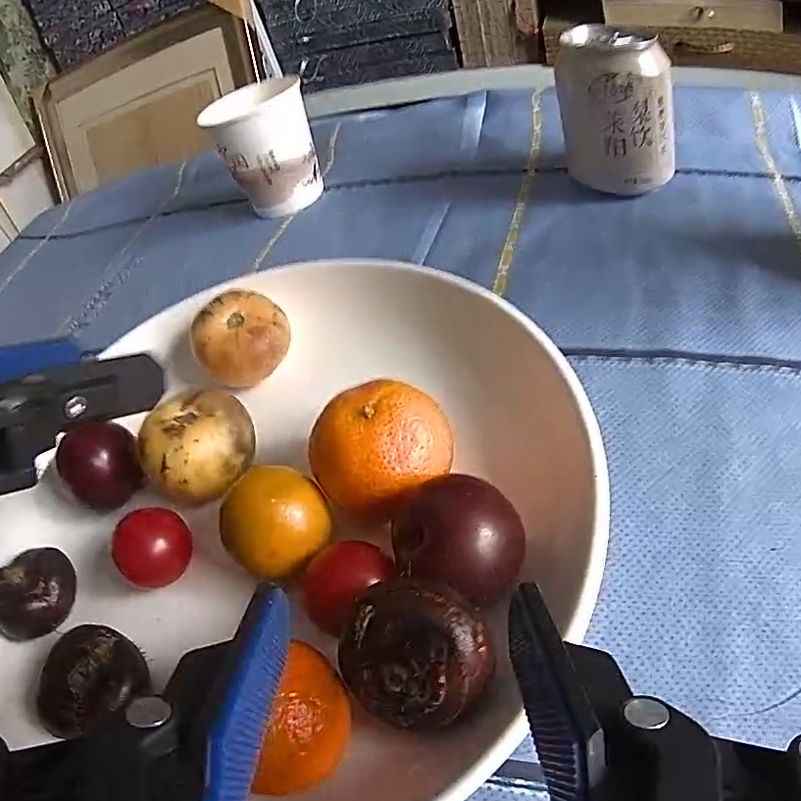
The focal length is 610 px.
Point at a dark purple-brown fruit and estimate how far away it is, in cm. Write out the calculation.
Location: (415, 653)
Opposite edges: (349, 625), (485, 689)
Apparent size = sqrt((485 - 349)^2 + (689 - 625)^2) = 150 px
True size ≈ 3.7 cm
Depth = focal length * true size / apparent size = 610 * 3.7 / 150 = 15.0 cm
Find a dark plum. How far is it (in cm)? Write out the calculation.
Location: (459, 538)
Opposite edges: (396, 507), (523, 562)
Apparent size = sqrt((523 - 396)^2 + (562 - 507)^2) = 138 px
True size ≈ 3.8 cm
Depth = focal length * true size / apparent size = 610 * 3.8 / 138 = 16.8 cm
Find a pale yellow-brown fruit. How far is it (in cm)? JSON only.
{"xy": [197, 445], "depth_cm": 20.9}
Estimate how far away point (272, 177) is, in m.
0.364
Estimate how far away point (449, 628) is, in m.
0.140
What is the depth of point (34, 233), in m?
0.528
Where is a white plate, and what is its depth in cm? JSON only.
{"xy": [437, 308], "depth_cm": 24.0}
